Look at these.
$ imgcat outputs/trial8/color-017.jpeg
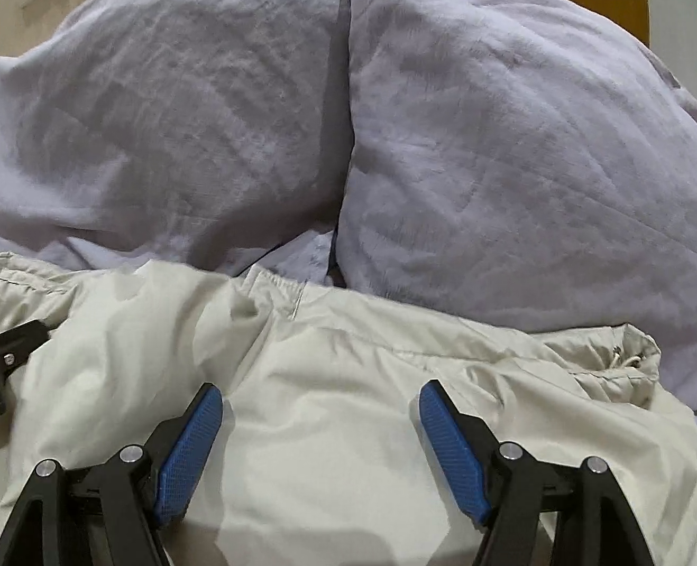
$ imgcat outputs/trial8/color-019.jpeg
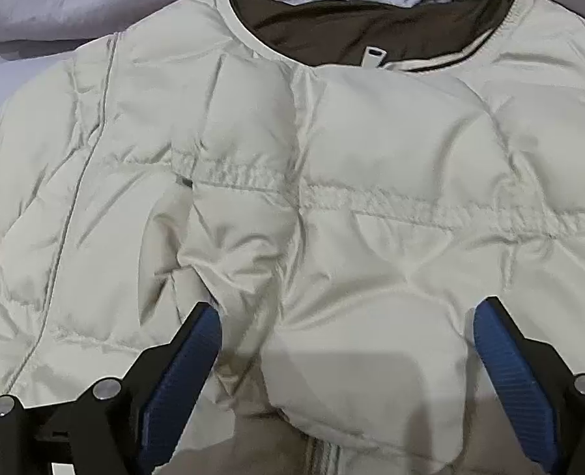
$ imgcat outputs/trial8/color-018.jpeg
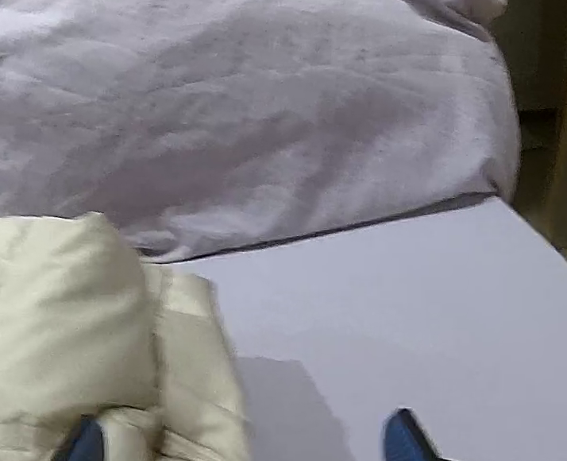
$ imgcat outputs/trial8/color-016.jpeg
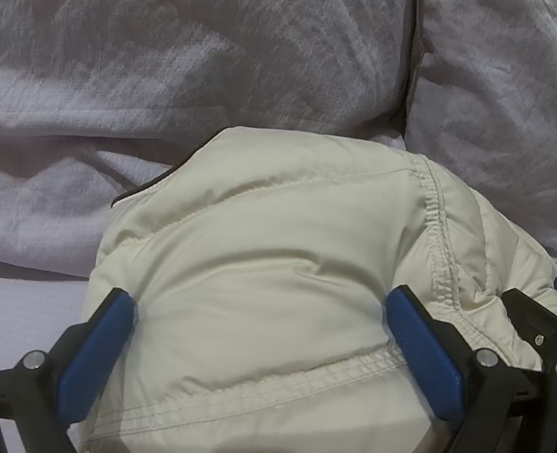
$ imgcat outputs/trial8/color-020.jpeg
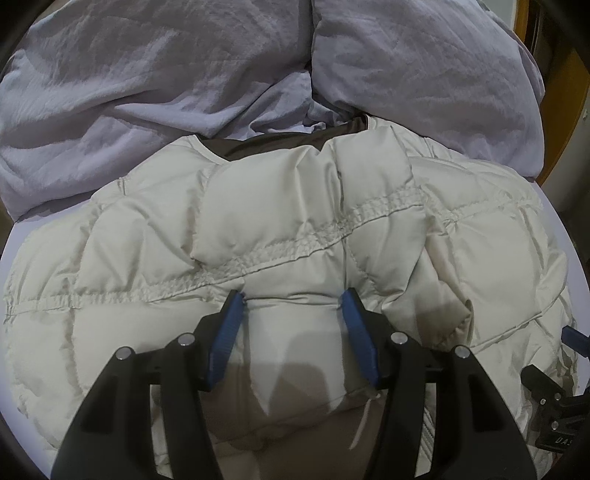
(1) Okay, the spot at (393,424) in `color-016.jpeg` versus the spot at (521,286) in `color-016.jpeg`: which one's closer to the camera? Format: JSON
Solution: {"answer": "spot at (393,424) in `color-016.jpeg`"}
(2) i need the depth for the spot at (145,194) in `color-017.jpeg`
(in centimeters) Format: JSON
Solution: {"answer_cm": 19.8}
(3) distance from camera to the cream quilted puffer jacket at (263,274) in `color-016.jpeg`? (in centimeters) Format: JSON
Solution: {"answer_cm": 10.3}
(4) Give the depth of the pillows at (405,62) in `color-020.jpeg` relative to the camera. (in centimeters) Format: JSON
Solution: {"answer_cm": 16.9}
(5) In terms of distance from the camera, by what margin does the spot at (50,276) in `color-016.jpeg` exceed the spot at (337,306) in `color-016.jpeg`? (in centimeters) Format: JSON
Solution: {"answer_cm": 9.7}
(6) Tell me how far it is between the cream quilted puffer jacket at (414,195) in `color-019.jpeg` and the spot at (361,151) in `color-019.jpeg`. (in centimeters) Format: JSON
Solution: {"answer_cm": 2.8}
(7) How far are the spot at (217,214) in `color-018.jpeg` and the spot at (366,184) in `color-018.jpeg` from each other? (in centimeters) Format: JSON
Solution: {"answer_cm": 14.1}
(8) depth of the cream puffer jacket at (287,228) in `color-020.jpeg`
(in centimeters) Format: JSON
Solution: {"answer_cm": 10.9}
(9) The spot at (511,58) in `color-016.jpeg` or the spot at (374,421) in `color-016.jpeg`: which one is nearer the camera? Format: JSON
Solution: {"answer": "spot at (374,421) in `color-016.jpeg`"}
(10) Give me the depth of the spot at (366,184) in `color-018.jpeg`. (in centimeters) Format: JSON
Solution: {"answer_cm": 45.6}
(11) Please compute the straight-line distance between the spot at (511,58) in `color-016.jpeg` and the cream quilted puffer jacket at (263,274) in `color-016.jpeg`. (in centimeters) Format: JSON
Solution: {"answer_cm": 23.7}
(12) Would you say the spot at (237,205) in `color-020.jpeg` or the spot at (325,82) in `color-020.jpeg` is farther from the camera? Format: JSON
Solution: {"answer": "spot at (325,82) in `color-020.jpeg`"}
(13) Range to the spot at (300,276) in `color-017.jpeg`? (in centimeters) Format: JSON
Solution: {"answer_cm": 24.9}
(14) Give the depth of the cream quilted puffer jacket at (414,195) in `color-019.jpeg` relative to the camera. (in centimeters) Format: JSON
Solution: {"answer_cm": 13.8}
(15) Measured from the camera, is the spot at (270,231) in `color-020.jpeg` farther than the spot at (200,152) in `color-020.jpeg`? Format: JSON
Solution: {"answer": false}
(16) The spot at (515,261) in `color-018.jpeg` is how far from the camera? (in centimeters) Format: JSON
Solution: {"answer_cm": 41.5}
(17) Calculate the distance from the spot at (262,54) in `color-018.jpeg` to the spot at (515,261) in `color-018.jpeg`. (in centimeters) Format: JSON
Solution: {"answer_cm": 28.8}
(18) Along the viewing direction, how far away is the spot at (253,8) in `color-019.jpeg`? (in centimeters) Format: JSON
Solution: {"answer_cm": 22.8}
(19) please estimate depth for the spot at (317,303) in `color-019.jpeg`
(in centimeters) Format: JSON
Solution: {"answer_cm": 12.7}
